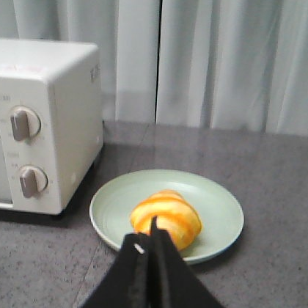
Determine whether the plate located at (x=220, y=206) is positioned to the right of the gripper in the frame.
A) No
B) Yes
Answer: B)
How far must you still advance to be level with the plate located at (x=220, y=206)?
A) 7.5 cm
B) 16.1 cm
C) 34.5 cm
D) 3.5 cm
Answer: C)
